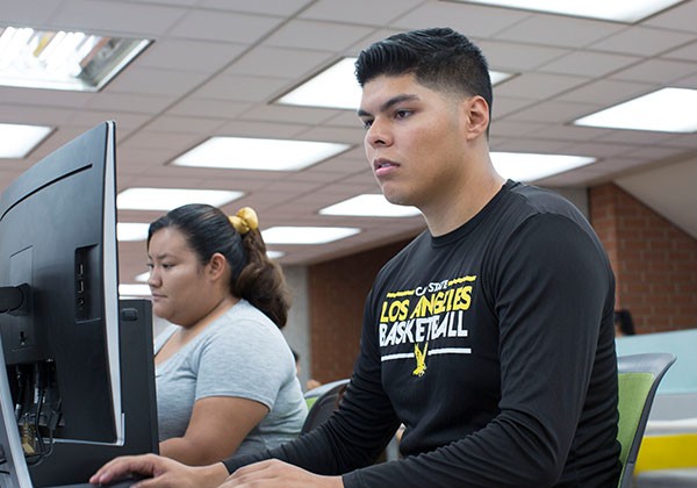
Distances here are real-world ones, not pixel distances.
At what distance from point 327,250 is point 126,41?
6.89 metres

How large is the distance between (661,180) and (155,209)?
430cm

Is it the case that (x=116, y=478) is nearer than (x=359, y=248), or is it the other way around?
(x=116, y=478)

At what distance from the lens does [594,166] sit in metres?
8.03

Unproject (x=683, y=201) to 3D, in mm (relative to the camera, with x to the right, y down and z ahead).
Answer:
(2826, -358, 8578)

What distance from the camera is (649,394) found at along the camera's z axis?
1298 mm

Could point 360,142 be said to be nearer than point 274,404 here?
No

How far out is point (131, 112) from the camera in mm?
5965

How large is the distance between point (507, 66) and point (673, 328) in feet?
14.8

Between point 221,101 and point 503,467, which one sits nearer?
point 503,467

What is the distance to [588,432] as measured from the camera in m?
1.24

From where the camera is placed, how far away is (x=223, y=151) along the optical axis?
711cm

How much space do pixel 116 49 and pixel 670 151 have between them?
431 centimetres

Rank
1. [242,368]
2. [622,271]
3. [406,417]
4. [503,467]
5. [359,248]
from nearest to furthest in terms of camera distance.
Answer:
[503,467] < [406,417] < [242,368] < [622,271] < [359,248]

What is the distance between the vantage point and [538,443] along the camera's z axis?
3.62ft

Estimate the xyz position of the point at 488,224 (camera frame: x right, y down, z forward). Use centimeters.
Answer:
(18, -2, 131)

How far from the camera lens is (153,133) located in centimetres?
644

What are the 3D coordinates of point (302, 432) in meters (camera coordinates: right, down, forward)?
(-0.10, 0.40, 2.14)

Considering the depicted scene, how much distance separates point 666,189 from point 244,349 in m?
7.04

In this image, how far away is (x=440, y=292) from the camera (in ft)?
4.35

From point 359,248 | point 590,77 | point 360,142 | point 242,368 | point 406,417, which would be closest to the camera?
point 406,417

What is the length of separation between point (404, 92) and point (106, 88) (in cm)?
446

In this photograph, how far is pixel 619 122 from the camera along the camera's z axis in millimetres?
6727
